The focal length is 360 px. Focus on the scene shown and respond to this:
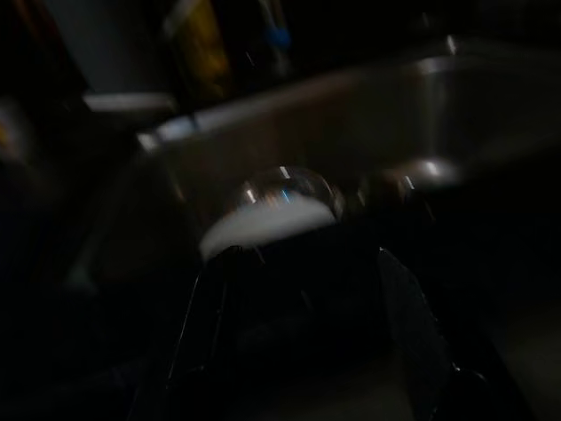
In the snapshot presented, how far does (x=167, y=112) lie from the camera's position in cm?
54.2

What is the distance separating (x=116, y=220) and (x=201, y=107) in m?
0.25

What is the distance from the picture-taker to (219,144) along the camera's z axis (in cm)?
55.8

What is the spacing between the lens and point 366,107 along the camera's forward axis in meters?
0.55

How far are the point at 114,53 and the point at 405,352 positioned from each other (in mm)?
539

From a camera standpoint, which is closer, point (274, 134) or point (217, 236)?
point (217, 236)

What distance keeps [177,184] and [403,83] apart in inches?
14.46

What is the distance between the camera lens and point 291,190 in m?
0.55

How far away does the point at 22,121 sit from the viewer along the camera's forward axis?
0.57 m

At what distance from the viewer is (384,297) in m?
0.10

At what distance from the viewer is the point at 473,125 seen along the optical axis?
0.49 m

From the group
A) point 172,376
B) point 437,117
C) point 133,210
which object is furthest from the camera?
point 437,117

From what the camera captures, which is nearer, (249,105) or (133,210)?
(133,210)

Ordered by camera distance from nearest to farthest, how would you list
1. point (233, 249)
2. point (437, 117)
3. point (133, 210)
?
point (233, 249) → point (133, 210) → point (437, 117)

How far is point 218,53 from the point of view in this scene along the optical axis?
1.856ft

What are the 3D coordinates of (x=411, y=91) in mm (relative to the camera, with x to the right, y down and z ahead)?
(193, -177, 529)

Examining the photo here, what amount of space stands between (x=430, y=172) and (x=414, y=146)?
4.8 centimetres

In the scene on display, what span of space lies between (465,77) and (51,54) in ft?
2.10

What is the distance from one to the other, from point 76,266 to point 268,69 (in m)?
0.43

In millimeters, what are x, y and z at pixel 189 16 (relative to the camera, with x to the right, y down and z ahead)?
(-131, -279, 513)

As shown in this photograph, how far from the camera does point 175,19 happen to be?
0.52 meters

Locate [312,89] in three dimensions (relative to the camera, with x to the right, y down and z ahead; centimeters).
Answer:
(4.9, -18.4, 54.3)

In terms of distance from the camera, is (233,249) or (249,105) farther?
(249,105)
